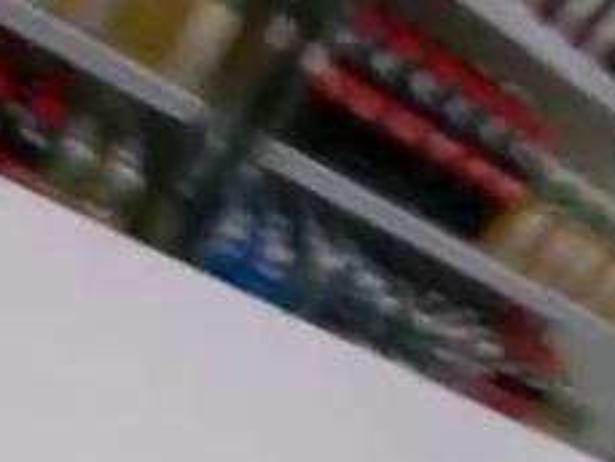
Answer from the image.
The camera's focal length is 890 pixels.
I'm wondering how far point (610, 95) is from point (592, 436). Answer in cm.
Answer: 69.1 centimeters
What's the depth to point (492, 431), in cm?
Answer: 66.5 centimeters
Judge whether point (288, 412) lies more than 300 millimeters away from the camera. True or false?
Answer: true
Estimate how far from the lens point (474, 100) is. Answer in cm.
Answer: 140.6 centimeters
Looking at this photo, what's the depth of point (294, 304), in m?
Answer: 1.435 meters
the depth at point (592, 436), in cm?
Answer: 170.3 centimeters
